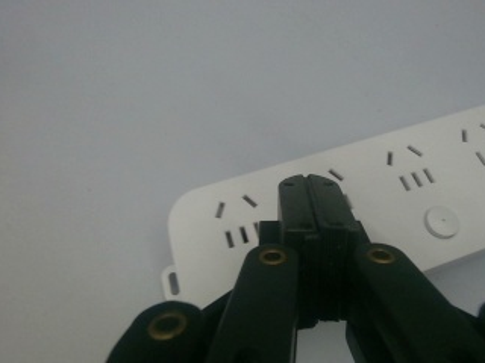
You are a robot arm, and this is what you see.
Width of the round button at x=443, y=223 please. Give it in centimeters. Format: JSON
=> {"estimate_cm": 1.5}
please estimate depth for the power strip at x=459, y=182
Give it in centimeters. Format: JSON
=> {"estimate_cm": 15.2}
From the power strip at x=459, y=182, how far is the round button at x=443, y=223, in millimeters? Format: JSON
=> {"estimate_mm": 24}
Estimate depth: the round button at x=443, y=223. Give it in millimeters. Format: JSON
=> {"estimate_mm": 142}
